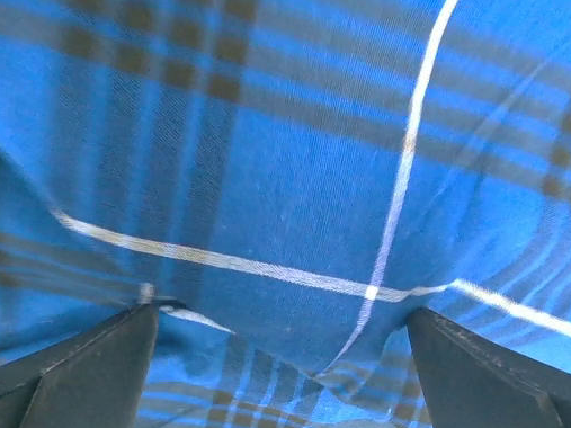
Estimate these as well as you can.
i need the depth for the plaid cloth at (302, 165)
approx. 4.4 inches
Compute the lateral displacement of the plaid cloth at (302, 165) from the center of the fingertips.
right 0.2 inches
